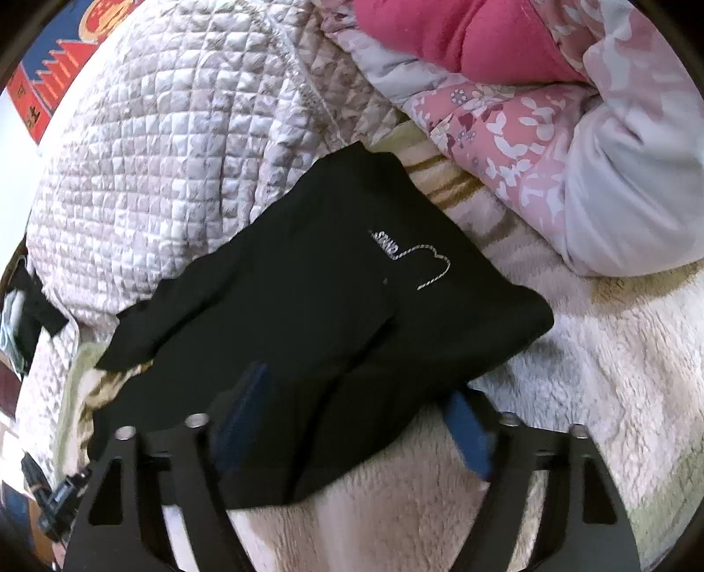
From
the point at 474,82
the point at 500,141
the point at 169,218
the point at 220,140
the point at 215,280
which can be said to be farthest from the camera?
the point at 169,218

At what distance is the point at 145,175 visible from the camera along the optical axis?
1.061 feet

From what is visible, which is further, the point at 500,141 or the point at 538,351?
the point at 500,141

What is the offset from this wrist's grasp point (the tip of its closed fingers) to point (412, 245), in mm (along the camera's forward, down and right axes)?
(24, -65, 35)

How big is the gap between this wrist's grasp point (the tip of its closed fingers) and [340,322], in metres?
0.03

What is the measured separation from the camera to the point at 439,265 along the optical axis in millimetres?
135

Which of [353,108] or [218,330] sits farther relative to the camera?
[353,108]

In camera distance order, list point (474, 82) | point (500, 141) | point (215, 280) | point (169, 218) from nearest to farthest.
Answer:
point (500, 141)
point (474, 82)
point (215, 280)
point (169, 218)

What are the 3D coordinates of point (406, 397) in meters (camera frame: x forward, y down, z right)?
(0.102, 0.041, 0.022)

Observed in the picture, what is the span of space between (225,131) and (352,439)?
15.83 inches

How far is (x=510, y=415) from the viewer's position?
0.235ft

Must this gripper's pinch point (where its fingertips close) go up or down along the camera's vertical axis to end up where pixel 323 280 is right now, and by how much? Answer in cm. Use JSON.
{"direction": "up", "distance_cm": 4.6}

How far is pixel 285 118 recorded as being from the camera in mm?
312

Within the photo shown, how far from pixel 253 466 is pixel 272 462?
0.043 ft

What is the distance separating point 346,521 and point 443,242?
5.97 inches

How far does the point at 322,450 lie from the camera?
0.11 meters

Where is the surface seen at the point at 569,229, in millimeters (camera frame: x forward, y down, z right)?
(101, -33, 111)

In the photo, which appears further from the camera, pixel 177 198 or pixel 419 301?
pixel 177 198

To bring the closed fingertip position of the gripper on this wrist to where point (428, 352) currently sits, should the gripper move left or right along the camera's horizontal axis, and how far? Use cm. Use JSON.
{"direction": "right", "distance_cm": 3.2}

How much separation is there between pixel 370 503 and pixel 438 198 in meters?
0.21

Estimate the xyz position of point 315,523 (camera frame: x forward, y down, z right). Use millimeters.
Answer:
(102, 120, -18)

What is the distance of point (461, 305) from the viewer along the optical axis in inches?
4.40

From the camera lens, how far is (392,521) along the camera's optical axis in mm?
77

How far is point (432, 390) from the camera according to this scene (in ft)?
0.32

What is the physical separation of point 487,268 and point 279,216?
203 mm

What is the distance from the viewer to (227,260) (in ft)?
0.87

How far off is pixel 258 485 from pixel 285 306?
0.393ft
